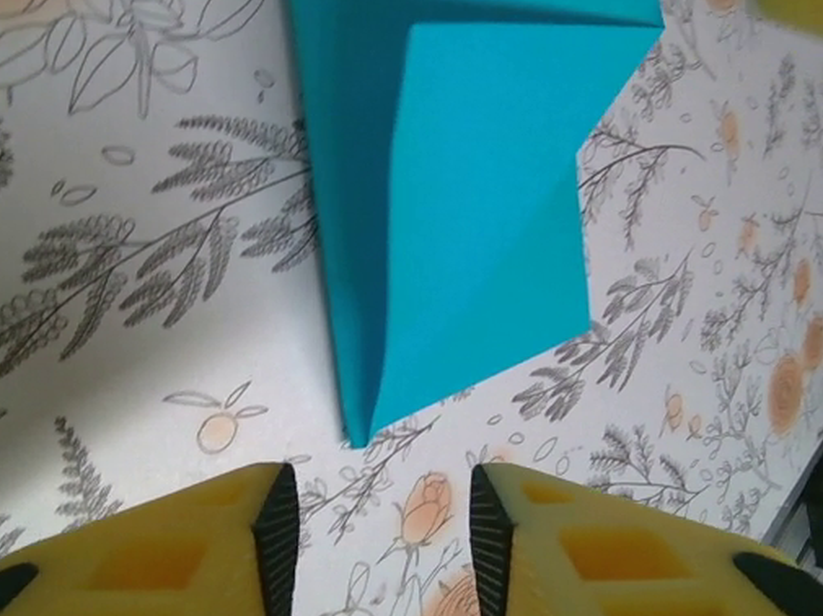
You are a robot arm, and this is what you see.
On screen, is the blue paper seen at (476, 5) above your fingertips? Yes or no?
Yes.
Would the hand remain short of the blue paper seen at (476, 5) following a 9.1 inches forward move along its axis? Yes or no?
No.
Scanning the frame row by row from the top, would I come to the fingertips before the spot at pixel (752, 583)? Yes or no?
Yes.
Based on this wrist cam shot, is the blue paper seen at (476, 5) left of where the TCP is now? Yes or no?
No.
